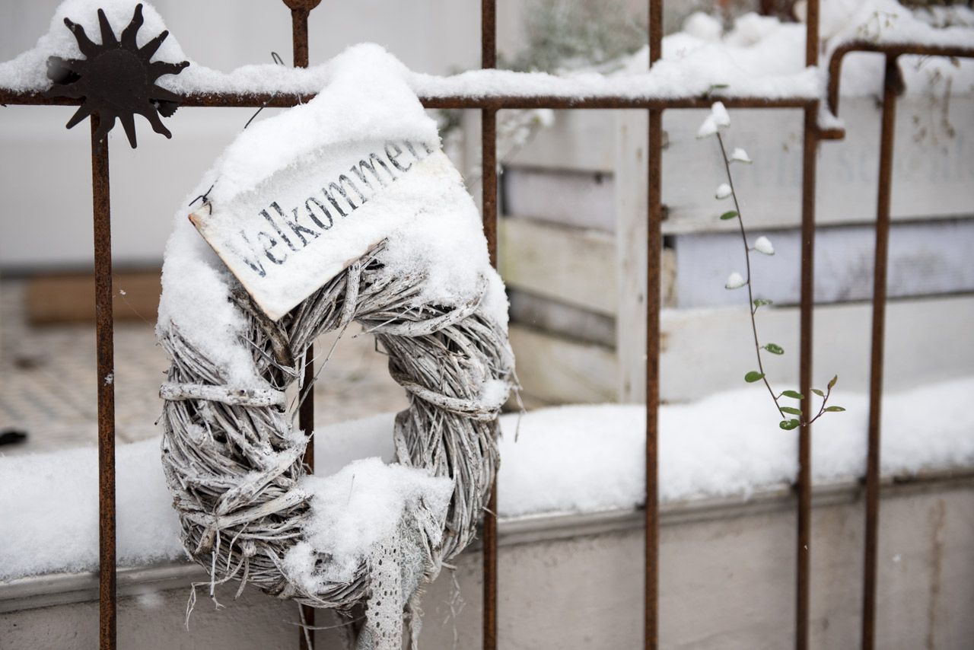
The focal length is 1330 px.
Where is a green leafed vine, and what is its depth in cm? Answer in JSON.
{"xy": [755, 303], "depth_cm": 129.8}
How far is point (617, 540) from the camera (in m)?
1.399
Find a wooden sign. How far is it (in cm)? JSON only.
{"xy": [322, 215], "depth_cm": 110.5}
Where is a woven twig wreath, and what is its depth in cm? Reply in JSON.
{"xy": [268, 452], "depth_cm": 108.0}
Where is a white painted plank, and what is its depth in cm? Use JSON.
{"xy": [631, 253], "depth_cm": 165.5}
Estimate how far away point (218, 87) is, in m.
1.141
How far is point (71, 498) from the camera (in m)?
1.221
